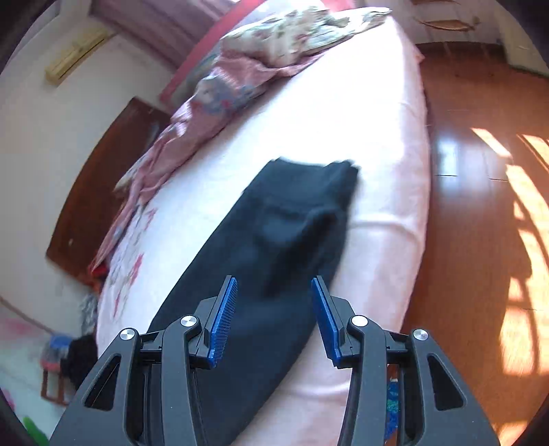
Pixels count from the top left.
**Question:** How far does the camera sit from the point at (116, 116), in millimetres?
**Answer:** About 1387 mm.

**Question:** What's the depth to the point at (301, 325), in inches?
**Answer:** Somewhere near 5.6 in.

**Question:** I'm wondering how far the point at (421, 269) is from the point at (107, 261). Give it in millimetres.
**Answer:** Just about 1599 mm.

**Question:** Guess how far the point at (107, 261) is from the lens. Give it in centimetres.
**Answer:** Roughly 105.1 cm from the viewpoint.

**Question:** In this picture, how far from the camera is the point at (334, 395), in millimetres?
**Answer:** Depth: 115 mm.

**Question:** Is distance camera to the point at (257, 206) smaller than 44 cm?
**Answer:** Yes

